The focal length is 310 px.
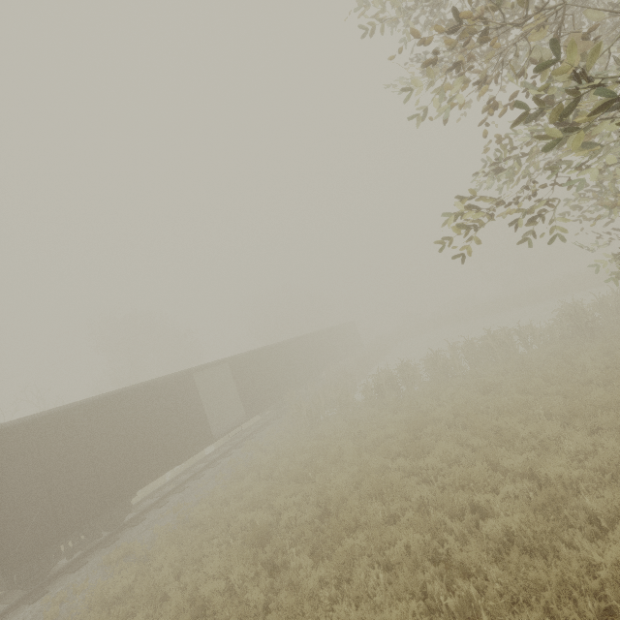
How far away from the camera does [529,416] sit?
8.76 m

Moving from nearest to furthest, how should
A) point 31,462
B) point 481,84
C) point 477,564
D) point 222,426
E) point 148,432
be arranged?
1. point 481,84
2. point 477,564
3. point 31,462
4. point 148,432
5. point 222,426

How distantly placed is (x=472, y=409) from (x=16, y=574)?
14.4 metres

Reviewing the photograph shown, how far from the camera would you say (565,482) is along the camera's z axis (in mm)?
5855

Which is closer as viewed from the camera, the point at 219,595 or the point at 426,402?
the point at 219,595

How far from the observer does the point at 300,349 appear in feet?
86.7

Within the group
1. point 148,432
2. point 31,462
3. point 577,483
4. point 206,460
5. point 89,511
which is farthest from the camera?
point 206,460

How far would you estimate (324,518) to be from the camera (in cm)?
819

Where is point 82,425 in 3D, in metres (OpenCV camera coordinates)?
(-7.80, 3.98, 10.65)

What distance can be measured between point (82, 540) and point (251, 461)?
21.0ft

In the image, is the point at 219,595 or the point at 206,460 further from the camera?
the point at 206,460

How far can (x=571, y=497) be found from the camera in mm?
5258

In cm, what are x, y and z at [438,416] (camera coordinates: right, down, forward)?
(465, 384, 1122)

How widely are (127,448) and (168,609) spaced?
6574 millimetres

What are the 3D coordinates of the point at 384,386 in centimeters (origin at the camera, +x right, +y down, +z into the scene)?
(422, 434, 1767)

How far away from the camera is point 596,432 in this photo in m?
7.26

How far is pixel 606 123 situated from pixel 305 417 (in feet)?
54.8

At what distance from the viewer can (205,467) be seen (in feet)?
49.7

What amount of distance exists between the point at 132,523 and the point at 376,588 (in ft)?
34.1

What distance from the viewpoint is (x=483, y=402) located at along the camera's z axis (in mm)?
11273

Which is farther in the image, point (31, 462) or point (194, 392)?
point (194, 392)

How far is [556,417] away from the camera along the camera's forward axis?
8430 mm
